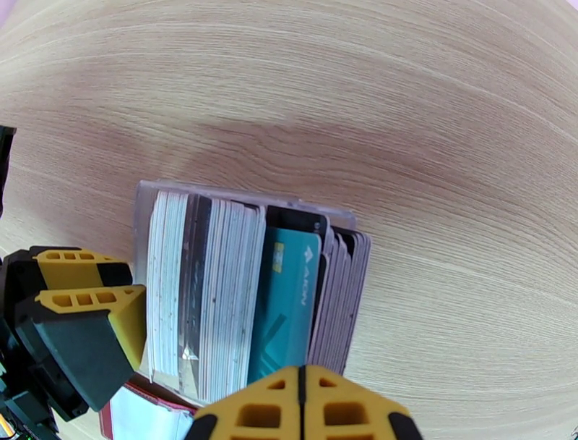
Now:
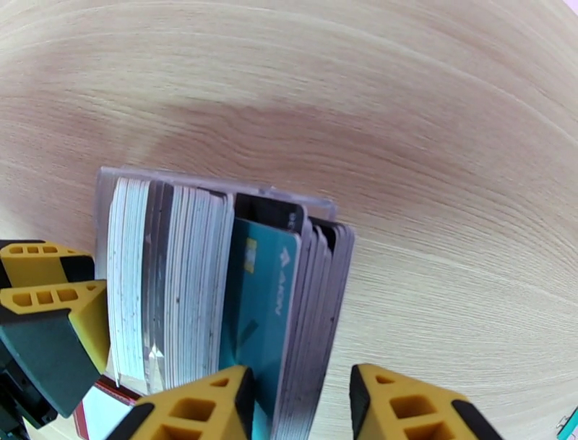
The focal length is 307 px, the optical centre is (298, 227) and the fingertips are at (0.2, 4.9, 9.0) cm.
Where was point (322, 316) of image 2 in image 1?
[342, 312]
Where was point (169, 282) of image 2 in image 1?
[206, 284]
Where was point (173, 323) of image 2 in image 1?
[209, 321]
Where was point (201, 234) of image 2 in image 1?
[236, 241]
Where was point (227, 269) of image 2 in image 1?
[259, 272]
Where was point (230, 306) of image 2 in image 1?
[260, 303]
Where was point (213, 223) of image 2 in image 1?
[247, 231]
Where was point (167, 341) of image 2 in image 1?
[202, 338]
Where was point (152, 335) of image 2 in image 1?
[186, 335]
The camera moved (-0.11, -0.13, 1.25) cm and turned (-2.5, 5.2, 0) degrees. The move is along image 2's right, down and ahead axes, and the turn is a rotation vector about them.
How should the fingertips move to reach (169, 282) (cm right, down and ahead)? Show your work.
In image 1: (206, 284)
Lens distortion: small
Corrected for the turn = (206, 284) rotated by (2.5, -5.2, 0) degrees = (175, 272)
Shift in y = 272 − 282 = -10 px
Pixels from centre = 272 − 227 = 45 px
Depth = (focal length × move down − pixels from centre × move ahead) / shift = (307 × (-0.13) − 45 × 1.25) / (-10) = (-39.91 − 56.25) / (-10) = -96.16 / (-10) = 9.6 cm
Right of the camera ≈ -4.4 cm
Down from the camera ≈ 1.9 cm
From the fingertips = (right, down, depth) − fingertips = (-4.4, 1.9, 9.6) − (0.2, 4.9, 9.0) = (-4.6, -3.0, 0.6) cm
If I closed now, would that point be between the fingertips? no
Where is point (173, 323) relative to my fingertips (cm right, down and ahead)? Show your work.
In image 1: (209, 321)
Lens distortion: too large to triangulate
Estimated depth ≈ 9.1 cm
Right of the camera ≈ -4.1 cm
Down from the camera ≈ 3.2 cm
From the fingertips = (right, down, depth) − fingertips = (-4.1, 3.2, 9.1) − (0.2, 4.9, 9.0) = (-4.3, -1.7, 0.1) cm
If I closed now, would that point be between the fingertips? maybe
